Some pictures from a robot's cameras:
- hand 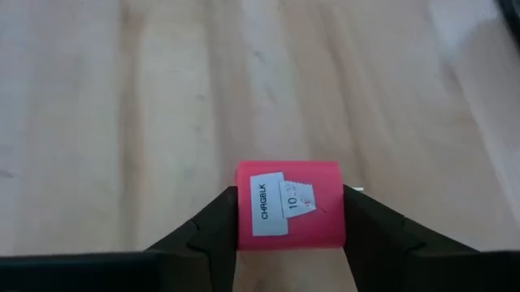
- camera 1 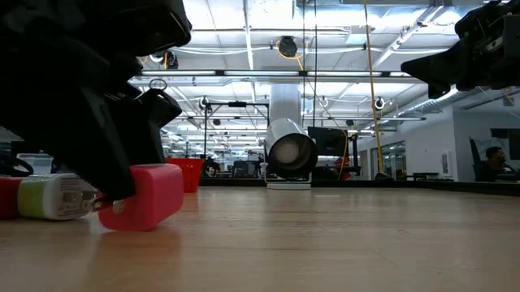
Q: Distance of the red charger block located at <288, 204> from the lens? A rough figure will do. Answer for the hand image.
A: 9 centimetres.
